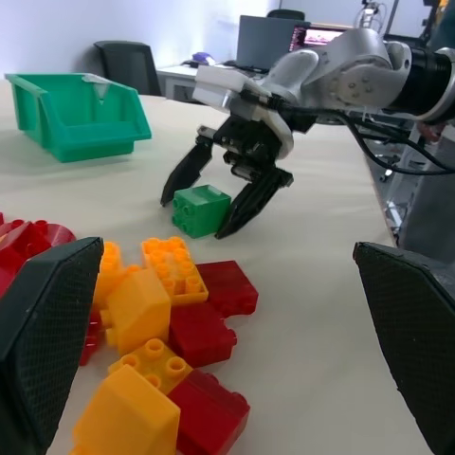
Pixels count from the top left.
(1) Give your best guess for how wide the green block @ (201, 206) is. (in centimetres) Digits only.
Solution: 5
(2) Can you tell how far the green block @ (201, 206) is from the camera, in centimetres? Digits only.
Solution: 31
